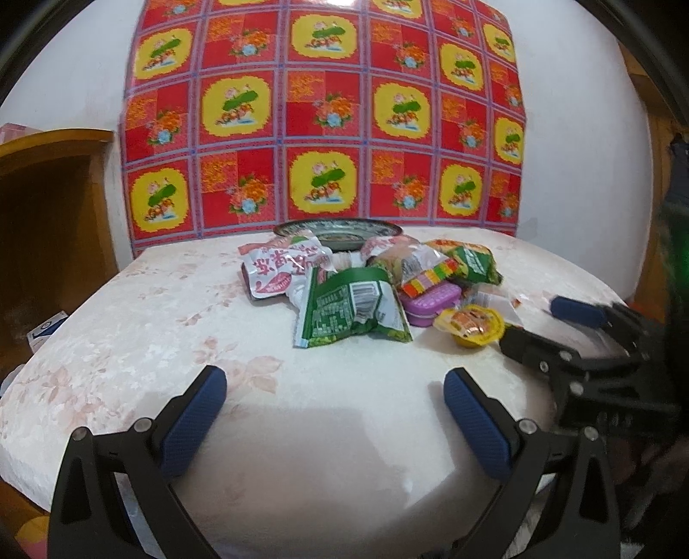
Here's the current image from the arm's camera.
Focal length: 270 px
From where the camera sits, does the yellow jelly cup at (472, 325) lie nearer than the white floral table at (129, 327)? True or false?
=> True
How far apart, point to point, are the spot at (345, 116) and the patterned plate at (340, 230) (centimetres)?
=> 20.7
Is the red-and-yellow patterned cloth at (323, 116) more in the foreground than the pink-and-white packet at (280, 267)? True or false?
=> False
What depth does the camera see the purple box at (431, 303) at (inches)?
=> 6.3
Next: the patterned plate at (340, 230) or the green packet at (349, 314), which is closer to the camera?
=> green packet
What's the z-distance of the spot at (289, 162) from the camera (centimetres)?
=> 40.0
